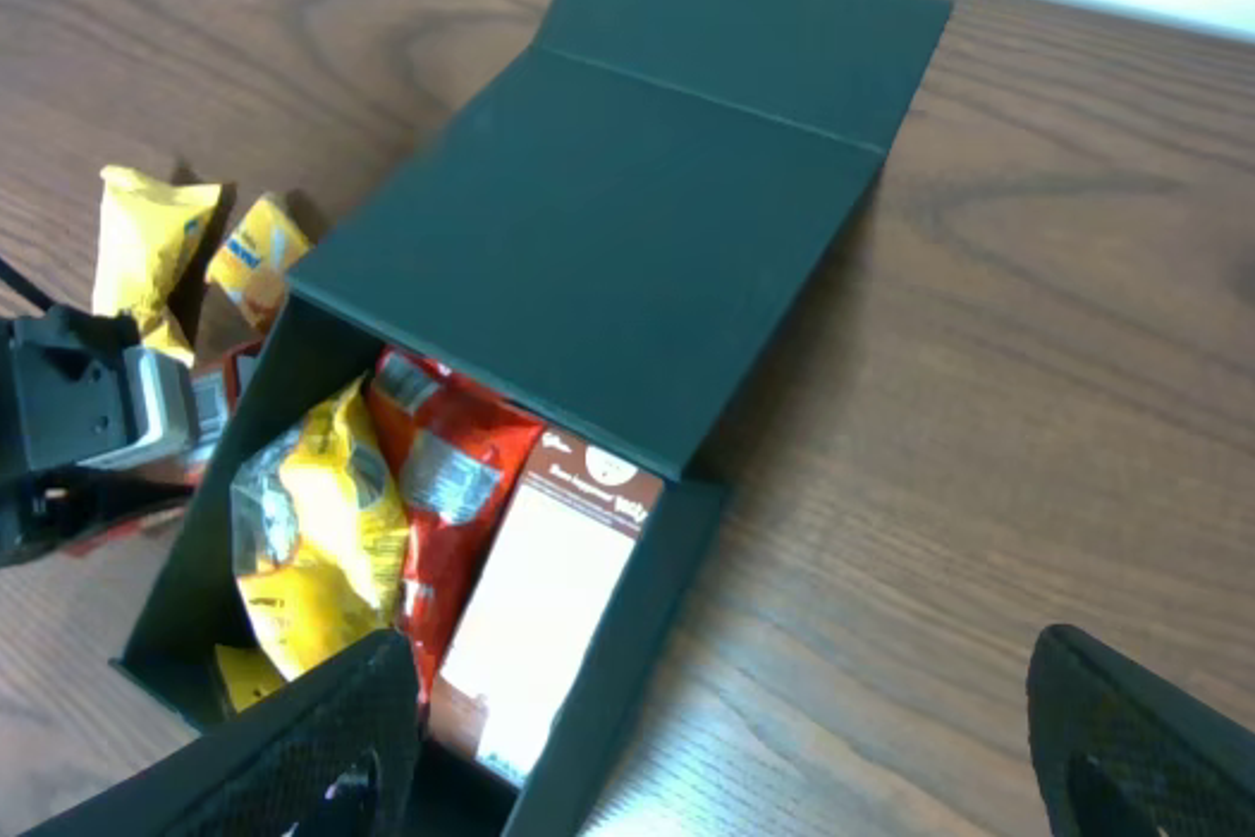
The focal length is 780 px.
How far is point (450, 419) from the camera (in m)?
0.35
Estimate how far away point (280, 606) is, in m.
0.32
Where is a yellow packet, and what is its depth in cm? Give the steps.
Location: (266, 247)
Endpoints: (232, 303), (293, 223)
Size in the image = √((293 − 232)² + (303 − 223)²) = 101 px
Actual size ≈ 5.5 cm
Depth = focal length × actual size / size in the image = 780 × 5.5 / 101 = 42.5 cm
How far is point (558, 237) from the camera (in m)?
0.34
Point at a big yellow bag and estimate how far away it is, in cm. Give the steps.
Location: (319, 515)
Endpoints: (232, 561), (399, 503)
Size in the image = √((399 − 232)² + (561 − 503)²) = 177 px
Actual size ≈ 7.4 cm
Depth = focal length × actual size / size in the image = 780 × 7.4 / 177 = 32.6 cm
